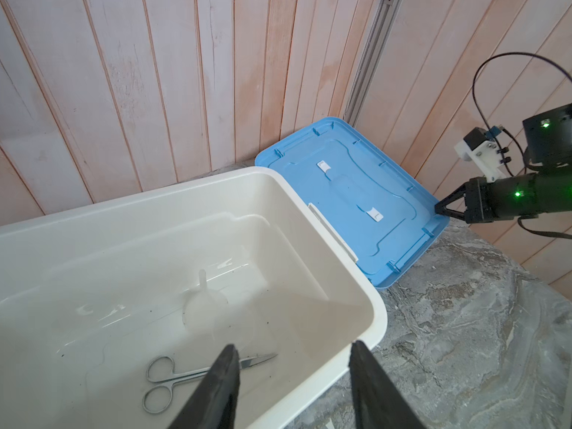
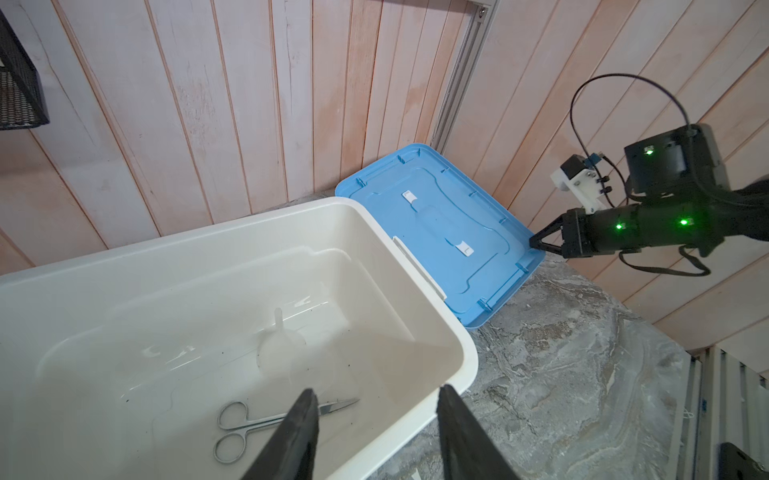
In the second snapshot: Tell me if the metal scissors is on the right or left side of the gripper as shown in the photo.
left
